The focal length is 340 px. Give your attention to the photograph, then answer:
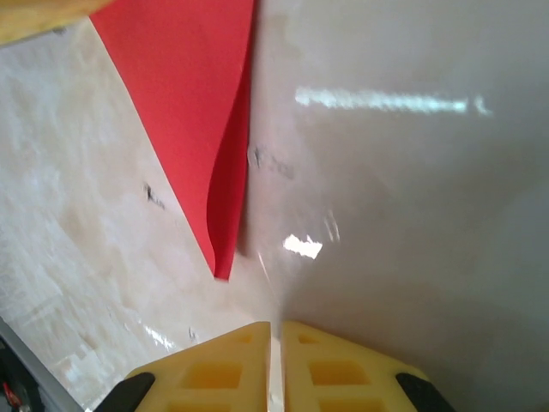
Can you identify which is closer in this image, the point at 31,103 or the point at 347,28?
the point at 347,28

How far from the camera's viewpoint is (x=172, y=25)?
82 millimetres

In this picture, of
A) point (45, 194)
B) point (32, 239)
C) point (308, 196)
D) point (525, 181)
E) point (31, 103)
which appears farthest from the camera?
point (32, 239)

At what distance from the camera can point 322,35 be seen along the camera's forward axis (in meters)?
0.06

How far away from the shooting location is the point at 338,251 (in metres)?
0.07

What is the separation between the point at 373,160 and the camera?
64 mm

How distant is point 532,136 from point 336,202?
0.03 metres

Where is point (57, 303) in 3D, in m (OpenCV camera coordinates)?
(-0.139, 0.060, 0.213)

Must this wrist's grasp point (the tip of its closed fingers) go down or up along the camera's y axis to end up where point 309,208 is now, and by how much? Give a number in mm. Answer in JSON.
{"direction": "up", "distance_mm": 36}

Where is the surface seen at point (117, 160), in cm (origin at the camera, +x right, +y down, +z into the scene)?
(-5.7, -1.8, 12.1)

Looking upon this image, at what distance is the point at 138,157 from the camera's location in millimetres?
112

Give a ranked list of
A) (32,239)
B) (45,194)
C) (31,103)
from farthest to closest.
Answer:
(32,239) → (45,194) → (31,103)

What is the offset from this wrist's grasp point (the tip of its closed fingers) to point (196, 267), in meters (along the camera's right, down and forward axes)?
(-0.026, -0.017, 0.015)

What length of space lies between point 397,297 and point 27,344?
1.166ft

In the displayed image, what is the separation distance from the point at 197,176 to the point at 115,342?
124 mm

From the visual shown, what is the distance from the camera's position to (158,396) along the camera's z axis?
0.185 feet

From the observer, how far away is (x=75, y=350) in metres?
0.22

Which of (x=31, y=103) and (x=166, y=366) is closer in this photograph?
(x=166, y=366)

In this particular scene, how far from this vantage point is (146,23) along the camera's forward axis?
87mm

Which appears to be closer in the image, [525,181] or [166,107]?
[525,181]

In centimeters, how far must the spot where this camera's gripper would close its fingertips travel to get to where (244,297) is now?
1.4

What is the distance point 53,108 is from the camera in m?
0.14

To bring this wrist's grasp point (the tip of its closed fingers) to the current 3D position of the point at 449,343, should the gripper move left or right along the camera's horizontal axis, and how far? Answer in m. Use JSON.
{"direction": "right", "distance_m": 0.033}

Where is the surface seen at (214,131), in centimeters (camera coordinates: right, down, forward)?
(-1.5, -1.9, 8.4)

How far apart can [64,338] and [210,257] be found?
0.617ft

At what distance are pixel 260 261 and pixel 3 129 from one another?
7.28 inches

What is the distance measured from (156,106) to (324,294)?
0.07m
